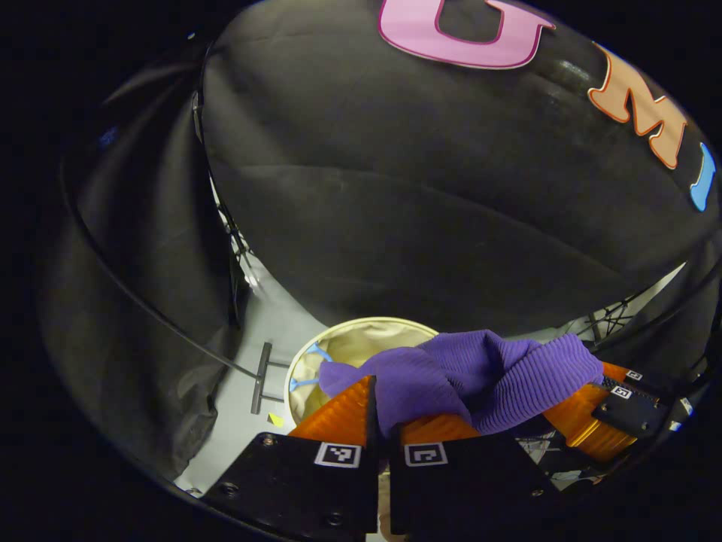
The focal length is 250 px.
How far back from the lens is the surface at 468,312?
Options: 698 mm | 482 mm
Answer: 698 mm
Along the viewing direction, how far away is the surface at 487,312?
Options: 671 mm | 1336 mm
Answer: 671 mm
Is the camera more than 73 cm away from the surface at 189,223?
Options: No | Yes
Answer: No
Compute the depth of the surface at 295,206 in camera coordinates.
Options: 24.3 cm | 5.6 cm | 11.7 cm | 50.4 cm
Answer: 50.4 cm
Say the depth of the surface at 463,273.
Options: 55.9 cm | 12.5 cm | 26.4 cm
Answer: 55.9 cm
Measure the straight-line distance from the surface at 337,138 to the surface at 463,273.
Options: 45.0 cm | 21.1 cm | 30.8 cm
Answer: 45.0 cm
